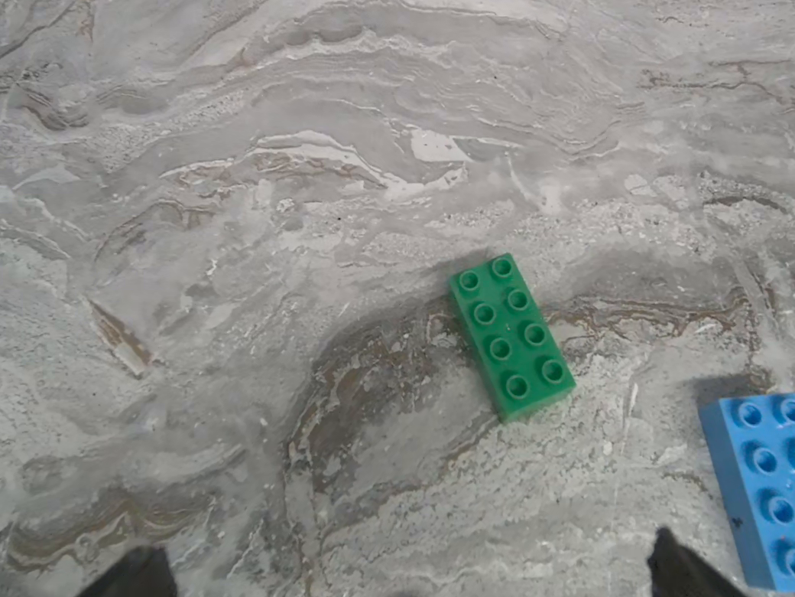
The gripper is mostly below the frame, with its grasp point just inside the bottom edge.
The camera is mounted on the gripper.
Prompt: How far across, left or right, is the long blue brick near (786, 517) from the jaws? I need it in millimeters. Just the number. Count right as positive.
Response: +136

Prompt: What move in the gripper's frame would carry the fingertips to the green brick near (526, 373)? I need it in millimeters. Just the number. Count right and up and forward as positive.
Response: +48, -39, +113

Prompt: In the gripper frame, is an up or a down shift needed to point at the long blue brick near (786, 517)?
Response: down

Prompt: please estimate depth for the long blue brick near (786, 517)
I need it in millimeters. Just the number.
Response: 186

